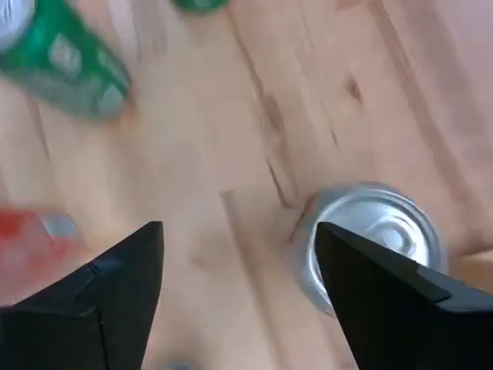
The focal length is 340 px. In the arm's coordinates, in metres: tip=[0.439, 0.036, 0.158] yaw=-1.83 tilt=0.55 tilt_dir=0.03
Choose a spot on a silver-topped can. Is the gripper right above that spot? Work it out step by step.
Silver-topped can: at (366, 207)
Spot straight below the gripper: (263, 238)
Gap right in the image ≈ 0.046 m
Gap up in the image ≈ 0.013 m
Image right, in the arm's axes = (cos(yaw), sin(yaw)) = (cos(-1.83), sin(-1.83)) = (-0.256, -0.967)
Image up, in the arm's axes = (-sin(yaw), cos(yaw)) = (0.967, -0.256)
Move = gap right × image right + gap up × image up = 0.046 × (-0.256, -0.967) + 0.013 × (0.967, -0.256) = (0.001, -0.048) m
New position = tip + move = (0.439, 0.036) + (0.001, -0.048) = (0.440, -0.012) m
Distance to move = √(0.001² + (-0.048)²) = 0.048 m
Lined up (within 0.02 m)? 0.048 ≥ 0.02, so no
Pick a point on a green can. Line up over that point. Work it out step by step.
Green can: at (28, 37)
Spot straight below the gripper: (263, 238)
Gap right in the image ≈ -0.115 m
Gap up in the image ≈ 0.102 m
Image right, in the arm's axes = (cos(yaw), sin(yaw)) = (cos(-1.83), sin(-1.83)) = (-0.256, -0.967)
Image up, in the arm's axes = (-sin(yaw), cos(yaw)) = (0.967, -0.256)
Move = gap right × image right + gap up × image up = -0.115 × (-0.256, -0.967) + 0.102 × (0.967, -0.256) = (0.128, 0.085) m
New position = tip + move = (0.439, 0.036) + (0.128, 0.085) = (0.567, 0.121) m
Distance to move = √(0.128² + 0.085²) = 0.154 m
Lined up before the move (within 0.02 m)? 0.154 ≥ 0.02, so no
